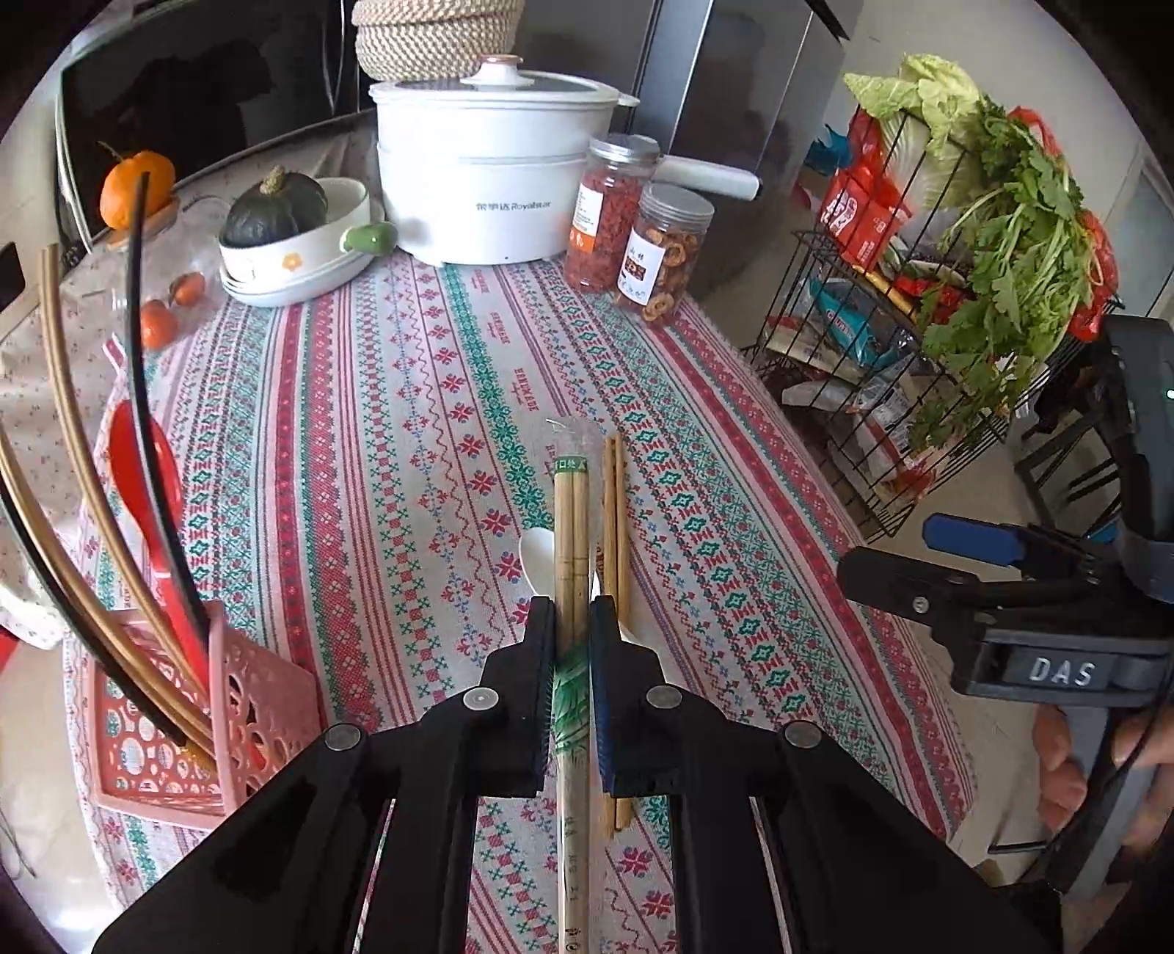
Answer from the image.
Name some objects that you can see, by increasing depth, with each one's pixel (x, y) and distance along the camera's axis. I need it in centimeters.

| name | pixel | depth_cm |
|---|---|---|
| wooden chopstick | [615, 559] | 25.2 |
| dark green pumpkin | [285, 205] | 26.6 |
| clear plastic jar | [619, 166] | 28.5 |
| white electric pot | [486, 167] | 28.6 |
| clear plastic jar | [671, 225] | 29.1 |
| white bowl | [351, 225] | 30.4 |
| black wire basket | [839, 343] | 40.7 |

